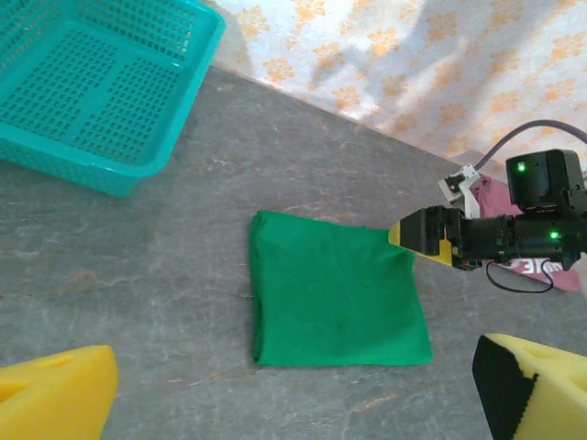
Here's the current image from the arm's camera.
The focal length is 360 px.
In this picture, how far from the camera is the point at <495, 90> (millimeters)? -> 682 millimeters
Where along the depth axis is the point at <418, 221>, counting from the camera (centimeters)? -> 46.4 centimeters
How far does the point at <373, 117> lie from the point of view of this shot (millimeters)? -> 743 millimeters
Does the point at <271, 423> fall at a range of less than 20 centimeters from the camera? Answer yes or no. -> No
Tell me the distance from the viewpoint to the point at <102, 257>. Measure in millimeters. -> 401 millimeters
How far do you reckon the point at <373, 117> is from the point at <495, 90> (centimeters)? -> 23.1 centimeters
